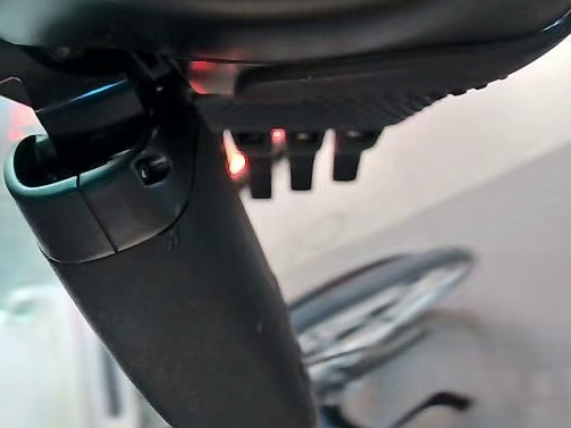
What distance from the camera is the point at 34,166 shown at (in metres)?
0.06

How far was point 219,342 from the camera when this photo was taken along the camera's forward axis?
7.1cm

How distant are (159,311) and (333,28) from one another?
5.6cm

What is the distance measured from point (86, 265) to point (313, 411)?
0.07 meters

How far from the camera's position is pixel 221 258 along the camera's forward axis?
66 mm

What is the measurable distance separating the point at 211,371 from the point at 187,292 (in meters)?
0.02

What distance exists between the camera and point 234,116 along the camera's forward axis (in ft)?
0.22

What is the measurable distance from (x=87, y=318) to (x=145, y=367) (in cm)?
1.6

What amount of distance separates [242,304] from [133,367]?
0.086 ft

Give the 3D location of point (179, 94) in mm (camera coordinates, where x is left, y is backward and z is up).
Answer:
(19, -61, 21)

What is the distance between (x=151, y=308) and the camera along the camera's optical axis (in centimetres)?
6.4

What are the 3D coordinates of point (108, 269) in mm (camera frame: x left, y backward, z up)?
(32, -60, -10)

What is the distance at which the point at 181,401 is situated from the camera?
0.07 metres

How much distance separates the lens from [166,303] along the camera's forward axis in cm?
6.4

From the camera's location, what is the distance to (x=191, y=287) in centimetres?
6.5

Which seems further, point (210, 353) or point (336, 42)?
point (210, 353)

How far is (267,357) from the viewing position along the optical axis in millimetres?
76

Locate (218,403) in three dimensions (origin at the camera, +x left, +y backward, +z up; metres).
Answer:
(0.016, -0.077, -0.045)
